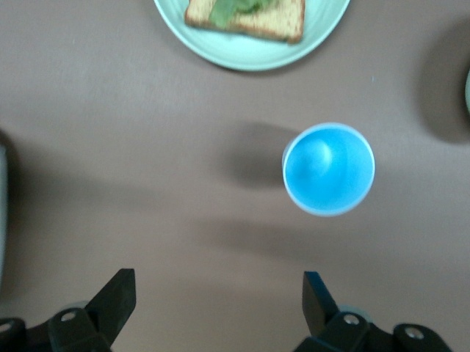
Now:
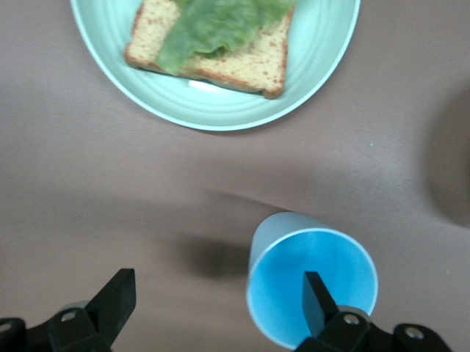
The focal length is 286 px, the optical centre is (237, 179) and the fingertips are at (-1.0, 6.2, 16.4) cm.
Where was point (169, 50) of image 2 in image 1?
[218, 8]
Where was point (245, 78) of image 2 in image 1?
[273, 28]
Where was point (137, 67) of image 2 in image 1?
[193, 27]
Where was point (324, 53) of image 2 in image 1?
[333, 5]
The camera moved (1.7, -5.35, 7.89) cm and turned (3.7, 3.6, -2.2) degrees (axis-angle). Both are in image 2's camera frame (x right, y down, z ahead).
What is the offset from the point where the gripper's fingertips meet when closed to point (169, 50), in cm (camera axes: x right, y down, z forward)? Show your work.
Match in image 1: (218, 8)
Lens distortion: small
Without the rotation = (218, 8) rotated by (-3.7, -3.6, 2.2) degrees = (207, 30)
Parallax in x = 207 - 169 = 38 px
Pixels from centre = 207 - 237 = -30 px
Depth = (focal length * move right - pixels from centre * move ahead) / parallax = (286 * 1.7 - (-30) * 7.89) / 38 = (486.2 - (-236.7)) / 38 = 722.9 / 38 = 19.0 cm
Right of the camera = (x - centre x) * depth / focal length = (169 - 237) * 19.0 / 286 = -4.5 cm
Down from the camera = (y - centre y) * depth / focal length = (50 - 179) * 19.0 / 286 = -8.6 cm
Offset = (right, down, depth) - fingertips = (-4.5, -8.6, 19.0) - (-1.0, 6.2, 16.4) = (-3.5, -14.8, 2.6) cm
Would the fingertips close on that exact spot? no
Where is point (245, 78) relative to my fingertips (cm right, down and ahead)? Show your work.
Match in image 1: (273, 28)
Lens distortion: small
Without the rotation = (273, 28) rotated by (-3.7, -3.6, 2.2) degrees = (259, 53)
Parallax in y = 53 - 78 = -25 px
Pixels from centre = 53 - 179 = -126 px
Depth = (focal length * move down - pixels from centre * move ahead) / parallax = (286 * (-5.35) - (-126) * 7.89) / (-25) = (-1530.1 - (-994.14)) / (-25) = -535.96 / (-25) = 21.4 cm
Right of the camera = (x - centre x) * depth / focal length = (245 - 237) * 21.4 / 286 = 0.6 cm
Down from the camera = (y - centre y) * depth / focal length = (78 - 179) * 21.4 / 286 = -7.6 cm
Offset = (right, down, depth) - fingertips = (0.6, -7.6, 21.4) - (-1.0, 6.2, 16.4) = (1.6, -13.8, 5.0) cm
Would the fingertips close on that exact spot? no
